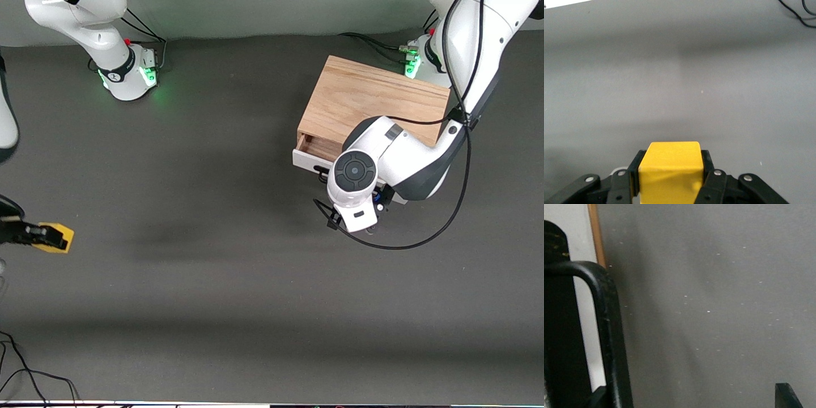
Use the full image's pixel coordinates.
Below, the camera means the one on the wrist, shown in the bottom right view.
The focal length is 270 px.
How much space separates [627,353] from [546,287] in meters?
0.181

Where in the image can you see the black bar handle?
(617, 352)

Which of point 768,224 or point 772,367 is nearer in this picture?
point 768,224

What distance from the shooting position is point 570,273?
5.75 inches

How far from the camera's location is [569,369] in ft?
0.552

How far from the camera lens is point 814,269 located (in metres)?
0.244

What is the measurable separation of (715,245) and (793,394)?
0.176m

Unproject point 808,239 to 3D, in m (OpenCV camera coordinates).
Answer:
(0.120, -0.062, 0.241)

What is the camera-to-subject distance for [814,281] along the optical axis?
0.246 metres

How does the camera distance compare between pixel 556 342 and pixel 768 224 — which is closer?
pixel 556 342

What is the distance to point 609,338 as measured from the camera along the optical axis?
0.136m

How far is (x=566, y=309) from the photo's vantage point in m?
0.169

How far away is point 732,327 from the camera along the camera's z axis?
0.923 ft

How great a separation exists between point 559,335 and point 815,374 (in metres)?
0.233

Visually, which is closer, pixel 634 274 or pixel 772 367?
pixel 772 367

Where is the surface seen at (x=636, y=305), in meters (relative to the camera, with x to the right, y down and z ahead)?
(-0.048, -0.001, 0.312)

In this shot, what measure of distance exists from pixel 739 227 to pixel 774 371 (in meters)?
0.151

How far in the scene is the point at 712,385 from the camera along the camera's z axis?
30.1 centimetres
